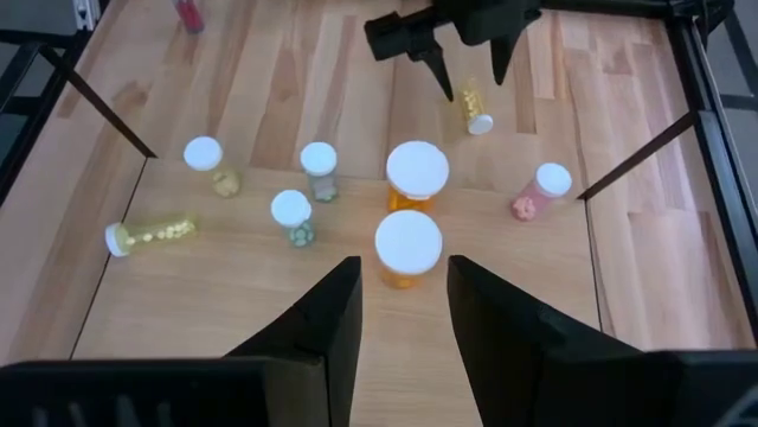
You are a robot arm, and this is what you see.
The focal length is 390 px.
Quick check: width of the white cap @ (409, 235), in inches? 1.7in.
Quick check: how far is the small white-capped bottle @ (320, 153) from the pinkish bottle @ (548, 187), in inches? 6.7in.
